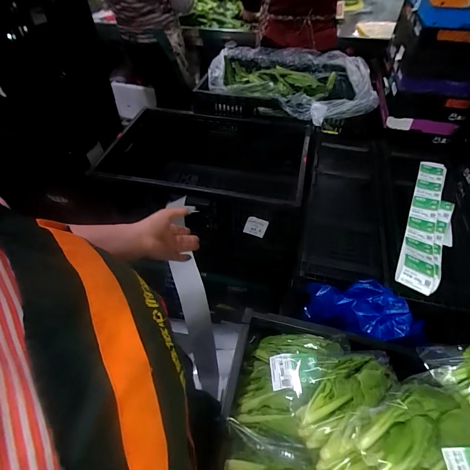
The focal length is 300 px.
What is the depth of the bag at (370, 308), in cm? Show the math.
Edges: (306, 291), (423, 323)
Physical size ≈ 23.4 cm
Apparent size = √((423 - 306)² + (323 - 291)²) = 121 px
Distance = focal length · physical size / apparent size = 300 · 23.4 / 121 = 58.0 cm
